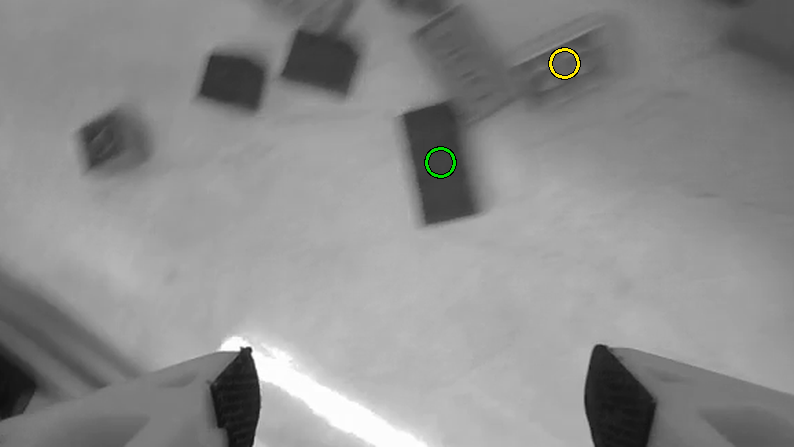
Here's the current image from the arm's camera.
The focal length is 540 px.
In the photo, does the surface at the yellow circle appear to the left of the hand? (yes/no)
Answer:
No
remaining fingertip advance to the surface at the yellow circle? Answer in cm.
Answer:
20.4
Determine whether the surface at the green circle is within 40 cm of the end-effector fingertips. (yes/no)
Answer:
Yes
